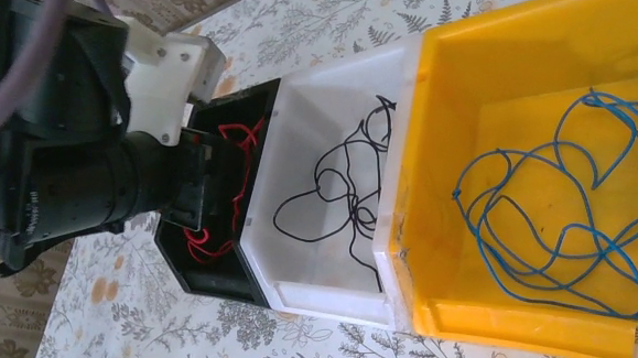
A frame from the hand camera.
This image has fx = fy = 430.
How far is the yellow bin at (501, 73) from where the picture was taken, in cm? Estimated at 26.9cm.
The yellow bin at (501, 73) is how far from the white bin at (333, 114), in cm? Approximately 13.6cm.
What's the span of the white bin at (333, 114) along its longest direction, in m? Looks like 0.181m.
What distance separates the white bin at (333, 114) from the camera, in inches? 14.3in, roughly.
